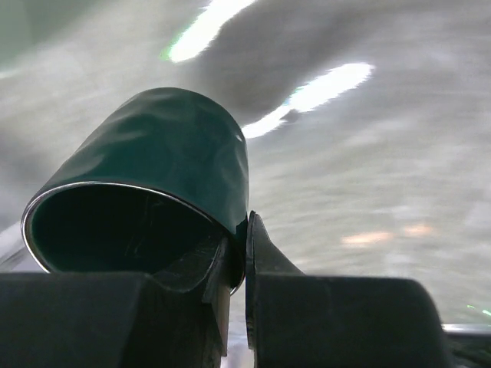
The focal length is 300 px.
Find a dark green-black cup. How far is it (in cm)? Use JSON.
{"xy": [157, 179], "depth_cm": 10.4}
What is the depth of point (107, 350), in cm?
2.9
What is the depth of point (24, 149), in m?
0.34
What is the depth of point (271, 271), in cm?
7.8
